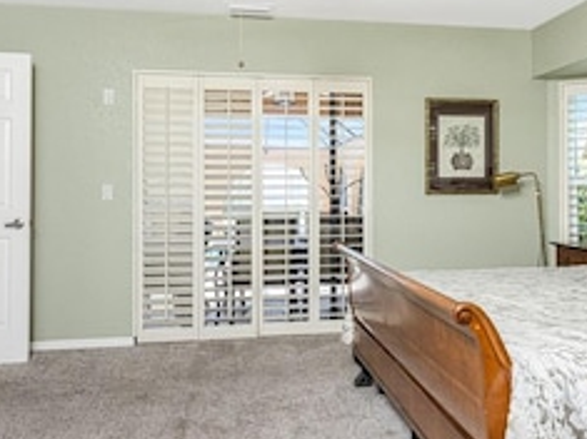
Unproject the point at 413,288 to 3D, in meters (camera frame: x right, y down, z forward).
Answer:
(0.48, 0.26, 2.58)

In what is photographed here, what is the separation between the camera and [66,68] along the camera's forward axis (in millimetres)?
5014

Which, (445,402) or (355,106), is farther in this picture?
(355,106)

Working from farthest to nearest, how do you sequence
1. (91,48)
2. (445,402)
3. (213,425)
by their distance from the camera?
(91,48)
(213,425)
(445,402)

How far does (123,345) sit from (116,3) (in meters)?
2.49

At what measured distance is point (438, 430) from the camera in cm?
249

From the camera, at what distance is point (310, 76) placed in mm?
5194

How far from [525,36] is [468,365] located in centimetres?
412

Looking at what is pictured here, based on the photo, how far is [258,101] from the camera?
514 centimetres

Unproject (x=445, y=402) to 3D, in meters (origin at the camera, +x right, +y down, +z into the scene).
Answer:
(0.55, 0.64, 2.33)

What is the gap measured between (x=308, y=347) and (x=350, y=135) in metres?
1.69

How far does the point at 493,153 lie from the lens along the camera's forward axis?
214 inches

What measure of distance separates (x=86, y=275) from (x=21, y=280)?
48 centimetres

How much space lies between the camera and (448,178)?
213 inches

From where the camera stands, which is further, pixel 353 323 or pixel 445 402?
pixel 353 323

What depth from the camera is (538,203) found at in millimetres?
5483

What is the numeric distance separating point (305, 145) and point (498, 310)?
2.90 m

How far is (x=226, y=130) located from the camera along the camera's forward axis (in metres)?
5.14

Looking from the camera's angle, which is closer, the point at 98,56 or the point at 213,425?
the point at 213,425

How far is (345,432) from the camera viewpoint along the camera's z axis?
3221mm

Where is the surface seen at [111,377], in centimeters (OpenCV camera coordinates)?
(-108, 96, 431)

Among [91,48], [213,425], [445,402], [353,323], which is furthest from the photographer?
[91,48]

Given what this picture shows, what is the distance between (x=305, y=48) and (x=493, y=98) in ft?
5.34
